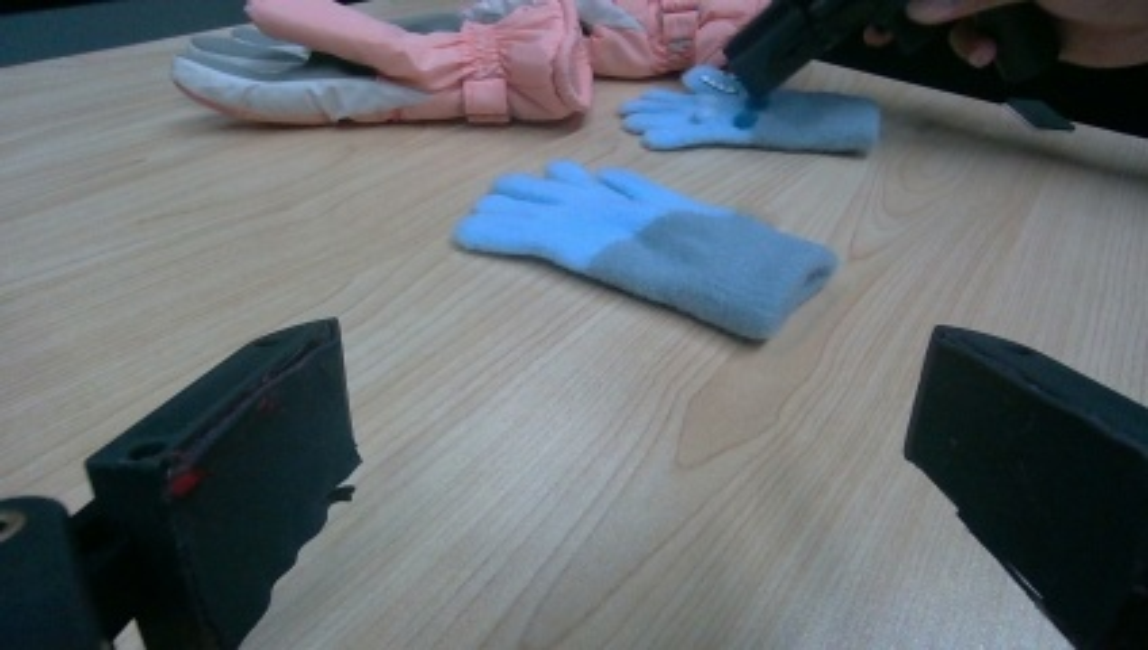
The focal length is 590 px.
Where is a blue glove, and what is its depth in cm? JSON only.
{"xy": [824, 123], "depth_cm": 29.9}
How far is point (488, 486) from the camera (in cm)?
14.5
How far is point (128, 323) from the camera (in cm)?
18.6
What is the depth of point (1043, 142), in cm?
32.8
